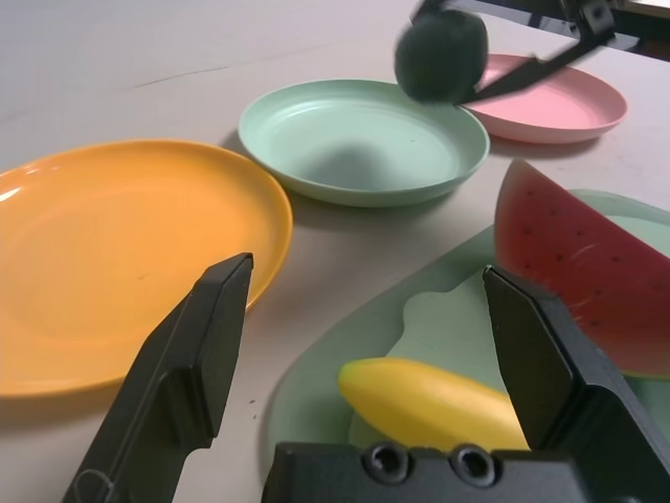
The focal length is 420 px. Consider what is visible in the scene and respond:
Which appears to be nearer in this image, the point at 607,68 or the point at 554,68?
the point at 554,68

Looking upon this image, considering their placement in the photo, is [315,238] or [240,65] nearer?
[315,238]

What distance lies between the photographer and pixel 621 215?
297mm

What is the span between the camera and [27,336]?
0.20 meters

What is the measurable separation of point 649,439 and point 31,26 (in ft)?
2.52

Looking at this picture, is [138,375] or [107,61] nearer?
[138,375]

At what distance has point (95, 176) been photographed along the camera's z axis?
289 mm

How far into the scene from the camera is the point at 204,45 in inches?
21.17

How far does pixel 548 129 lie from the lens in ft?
1.15

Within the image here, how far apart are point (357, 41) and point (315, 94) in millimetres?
232

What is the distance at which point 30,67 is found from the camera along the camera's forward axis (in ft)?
1.57

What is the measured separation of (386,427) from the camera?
0.16 m

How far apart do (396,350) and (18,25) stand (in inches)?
27.35

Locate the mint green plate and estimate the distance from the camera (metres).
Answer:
(356, 143), 0.350 metres

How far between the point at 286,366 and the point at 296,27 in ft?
1.81

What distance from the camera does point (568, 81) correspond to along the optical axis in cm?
45.5

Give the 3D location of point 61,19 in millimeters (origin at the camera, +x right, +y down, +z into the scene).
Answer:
(-397, -341, 600)

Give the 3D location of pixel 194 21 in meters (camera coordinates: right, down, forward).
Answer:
(-0.206, -0.343, 0.607)
